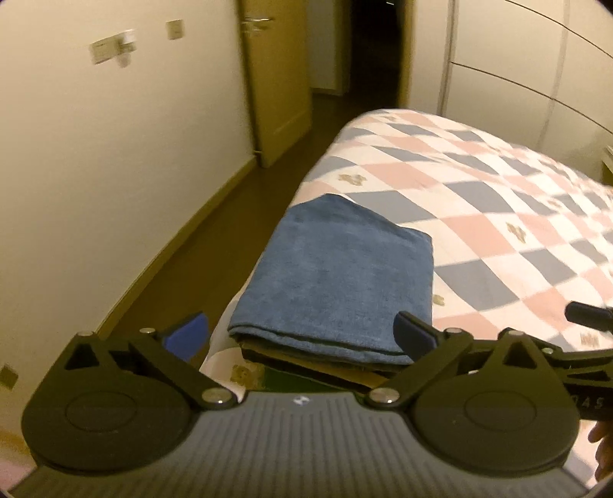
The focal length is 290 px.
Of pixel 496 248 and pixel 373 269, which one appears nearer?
pixel 373 269

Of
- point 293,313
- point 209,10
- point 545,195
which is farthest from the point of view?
point 209,10

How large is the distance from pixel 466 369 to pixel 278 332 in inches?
10.21

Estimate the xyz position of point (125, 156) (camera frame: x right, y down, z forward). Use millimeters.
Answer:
(-740, -366, 953)

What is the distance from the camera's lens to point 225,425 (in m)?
0.049

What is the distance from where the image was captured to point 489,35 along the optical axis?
1248 millimetres

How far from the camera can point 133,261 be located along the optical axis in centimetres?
114.7

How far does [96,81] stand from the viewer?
68.3 cm

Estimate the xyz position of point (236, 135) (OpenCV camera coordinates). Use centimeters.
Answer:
(-42.3, -67.4, 159.8)

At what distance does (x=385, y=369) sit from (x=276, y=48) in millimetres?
1869

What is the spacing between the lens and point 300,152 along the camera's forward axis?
80.14 inches

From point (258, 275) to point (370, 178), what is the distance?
19.36 inches

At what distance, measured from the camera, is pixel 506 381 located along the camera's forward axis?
0.055 metres

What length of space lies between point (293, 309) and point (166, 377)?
0.279 m

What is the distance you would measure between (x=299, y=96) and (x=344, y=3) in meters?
1.686

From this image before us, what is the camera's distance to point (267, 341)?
0.330 m

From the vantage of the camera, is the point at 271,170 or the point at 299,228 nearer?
the point at 299,228

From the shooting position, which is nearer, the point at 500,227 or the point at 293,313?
the point at 293,313

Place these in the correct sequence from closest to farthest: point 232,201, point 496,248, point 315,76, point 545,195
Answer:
point 496,248 < point 545,195 < point 232,201 < point 315,76

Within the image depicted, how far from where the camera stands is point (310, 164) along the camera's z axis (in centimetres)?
190.7

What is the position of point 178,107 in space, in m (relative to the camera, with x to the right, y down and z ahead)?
(-0.600, -0.651, 1.125)

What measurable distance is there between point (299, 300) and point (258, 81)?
5.181 ft

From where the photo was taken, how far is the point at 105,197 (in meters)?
0.919
